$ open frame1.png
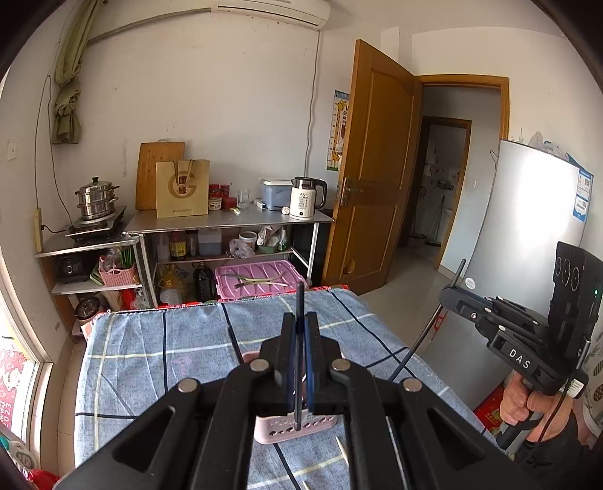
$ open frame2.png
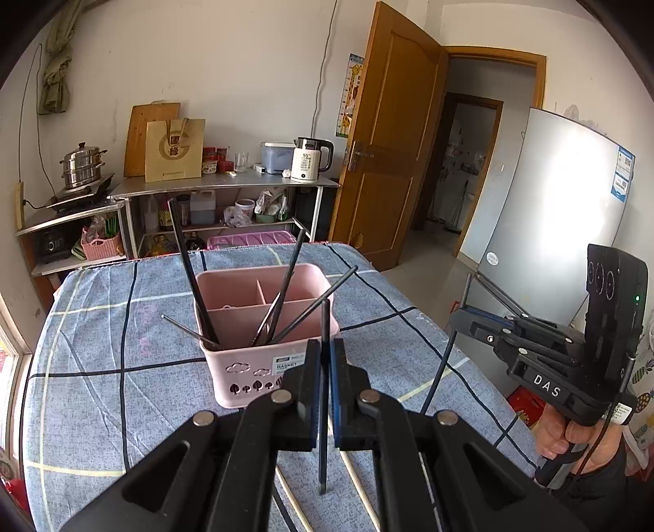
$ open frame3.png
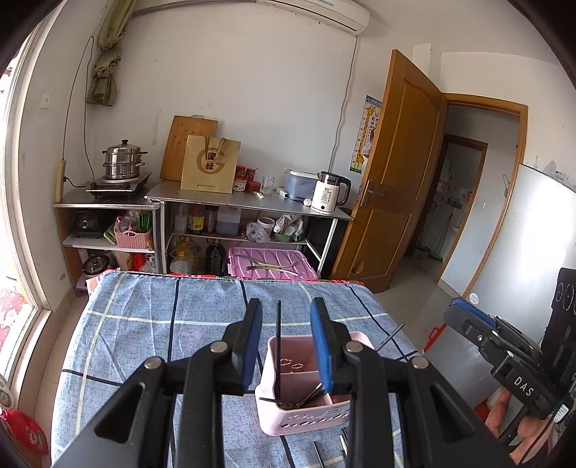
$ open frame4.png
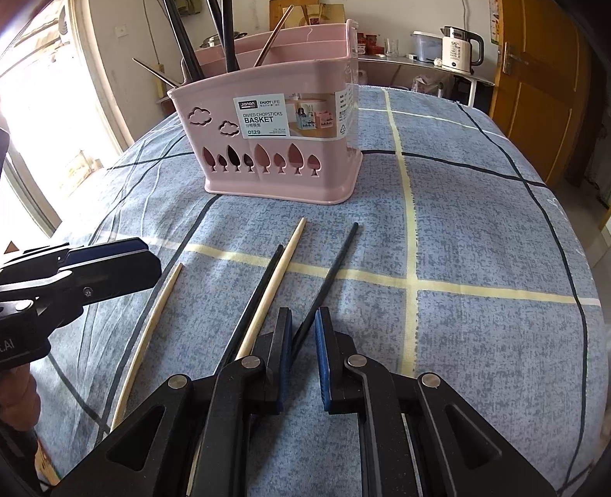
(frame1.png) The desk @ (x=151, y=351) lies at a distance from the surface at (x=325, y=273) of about 1.3 m.
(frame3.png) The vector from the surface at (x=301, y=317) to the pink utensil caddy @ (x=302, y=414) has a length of 0.3 m.
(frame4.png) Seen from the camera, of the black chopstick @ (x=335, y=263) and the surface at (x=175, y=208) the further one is the surface at (x=175, y=208).
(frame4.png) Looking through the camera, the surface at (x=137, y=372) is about 0.1 m away.
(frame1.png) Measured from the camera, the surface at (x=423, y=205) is 3.2 m away.
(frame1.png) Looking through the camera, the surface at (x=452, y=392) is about 0.4 m away.
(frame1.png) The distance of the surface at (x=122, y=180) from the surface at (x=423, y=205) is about 3.8 m.
